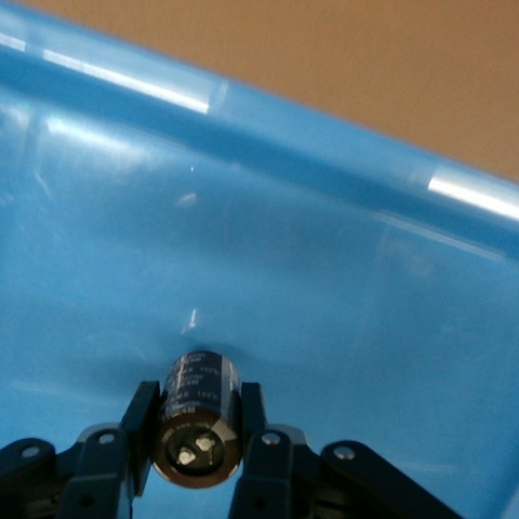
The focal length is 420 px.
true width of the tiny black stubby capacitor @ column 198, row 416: 2.8 centimetres
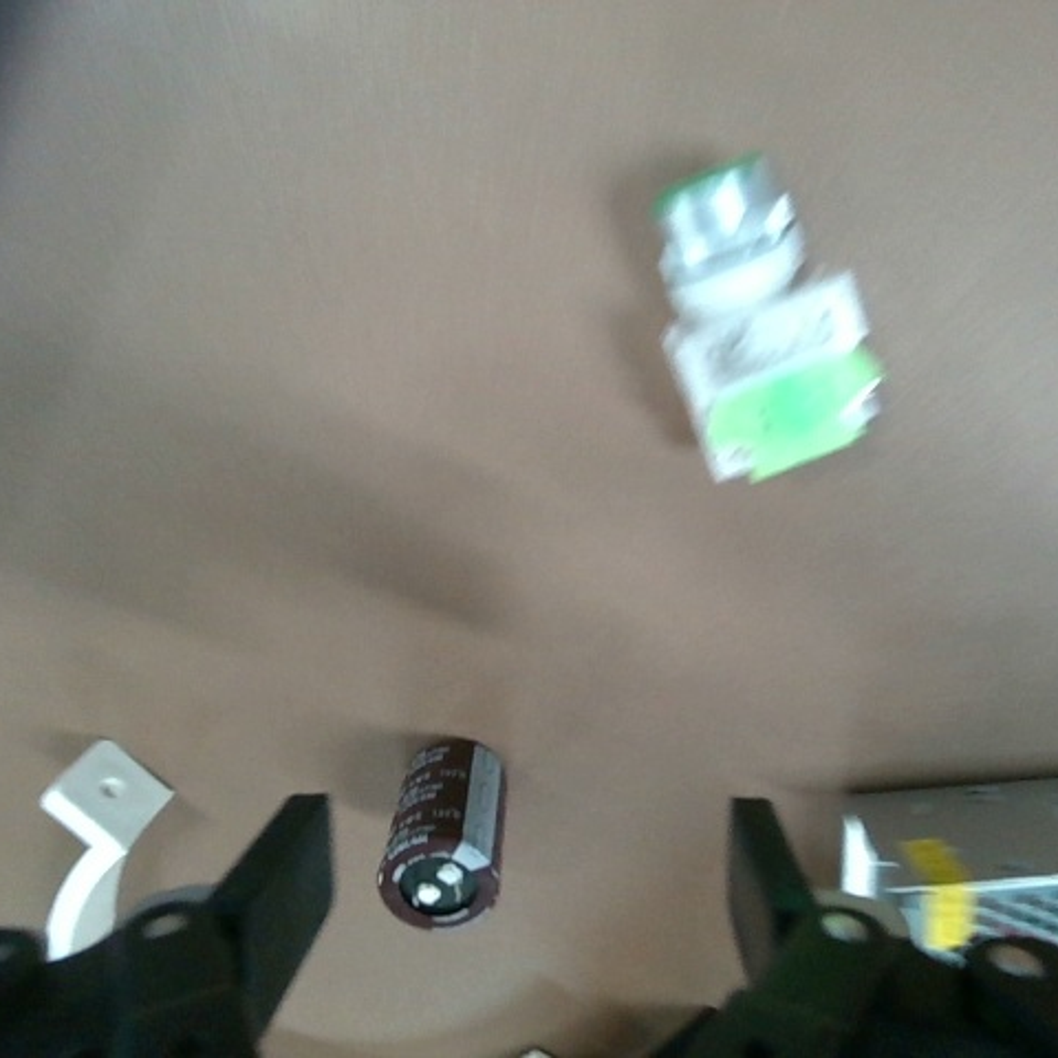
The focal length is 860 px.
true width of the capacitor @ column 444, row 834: 2.8 centimetres
